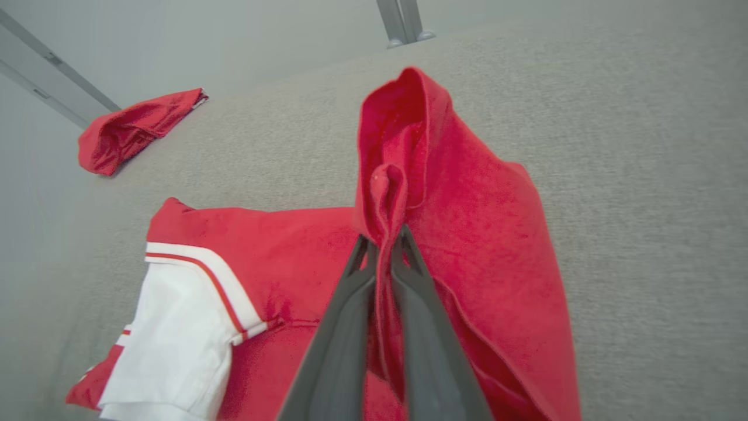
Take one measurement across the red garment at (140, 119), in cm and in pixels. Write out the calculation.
Actual size ≈ 18.4 cm
Opposite edges: (80, 164), (176, 93)
Size in the image = √((176 - 80)² + (164 - 93)²) = 119 px
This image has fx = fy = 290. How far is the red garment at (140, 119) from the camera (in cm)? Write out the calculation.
Distance from the camera = focal length × actual size / size in the image = 290 × 18.4 / 119 = 44.8 cm
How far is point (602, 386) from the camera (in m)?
0.13
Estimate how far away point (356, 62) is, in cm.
35.8
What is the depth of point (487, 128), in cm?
21.9
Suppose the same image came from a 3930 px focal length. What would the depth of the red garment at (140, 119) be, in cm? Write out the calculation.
Distance from the camera = focal length × actual size / size in the image = 3930 × 18.4 / 119 = 607.7 cm
